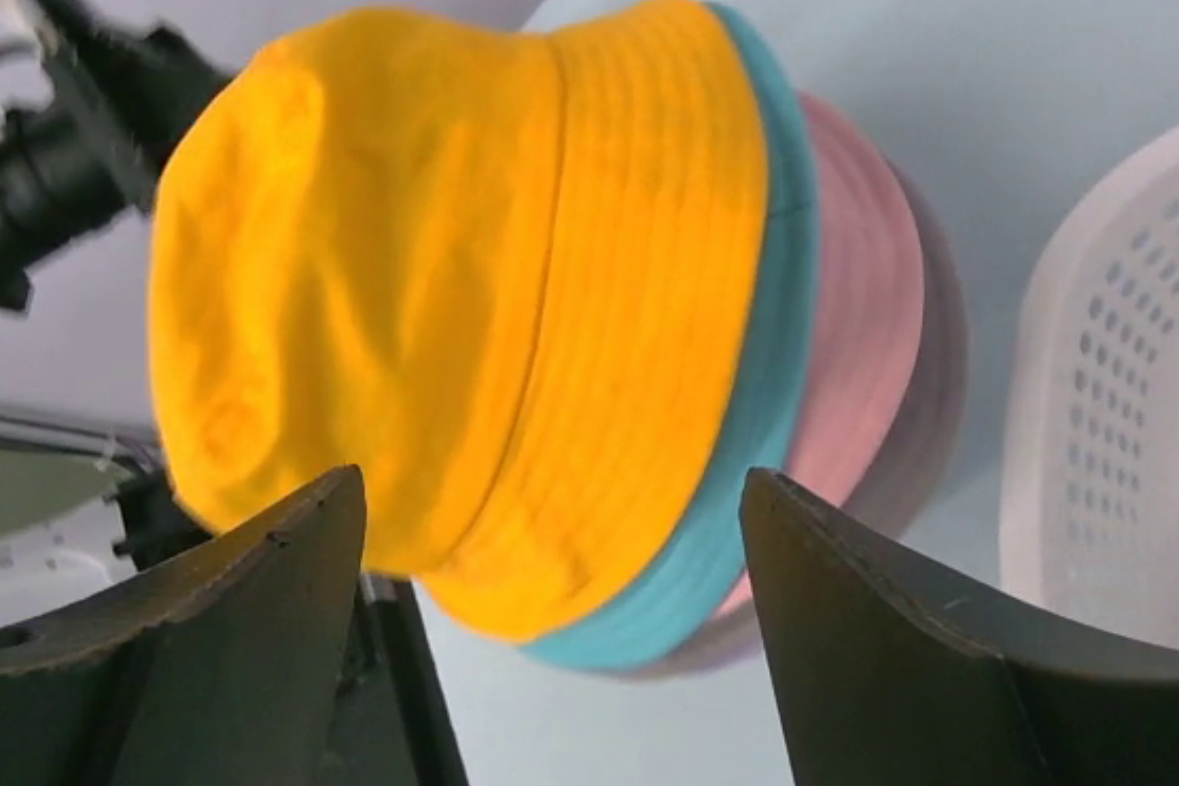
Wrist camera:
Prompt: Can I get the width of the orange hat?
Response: 155 millimeters

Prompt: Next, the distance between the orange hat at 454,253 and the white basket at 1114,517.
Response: 219 millimeters

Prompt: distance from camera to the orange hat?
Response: 216 millimeters

